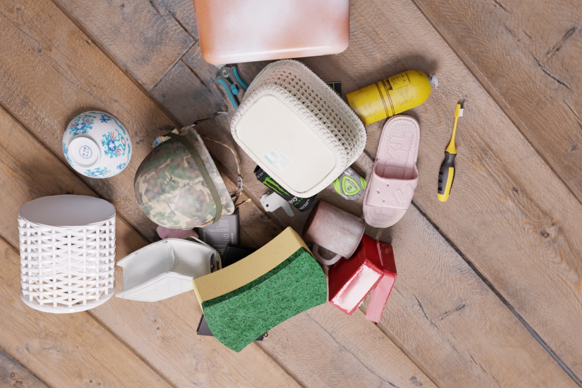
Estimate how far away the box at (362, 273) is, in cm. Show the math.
Opposite edges: (377, 239), (348, 314)
True size across the line of sight ≈ 16.5 cm
Apparent size = √((377 − 348)² + (314 − 239)²) = 80 px
Focal length ≈ 500 px
Distance from the camera = focal length × true size ÷ apparent size = 500 × 16.5 ÷ 80 = 103.1 cm
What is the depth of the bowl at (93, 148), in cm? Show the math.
Opposite edges: (62, 144), (132, 144)
True size across the line of sight ≈ 14.3 cm
Apparent size = 132 − 62 = 70 px
Distance from the camera = focal length × true size ÷ apparent size = 500 × 14.3 ÷ 70 = 102.1 cm
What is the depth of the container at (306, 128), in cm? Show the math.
Opposite edges: (250, 82), (341, 173)
True size across the line of sight ≈ 23.6 cm
Apparent size = √((341 − 250)² + (173 − 82)²) = 129 px
Distance from the camera = focal length × true size ÷ apparent size = 500 × 23.6 ÷ 129 = 91.5 cm
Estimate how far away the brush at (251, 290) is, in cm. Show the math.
Opposite edges: (206, 324), (318, 262)
True size across the line of sight ≈ 26.0 cm
Apparent size = √((318 − 206)² + (324 − 262)²) = 128 px
Distance from the camera = focal length × true size ÷ apparent size = 500 × 26.0 ÷ 128 = 101.6 cm
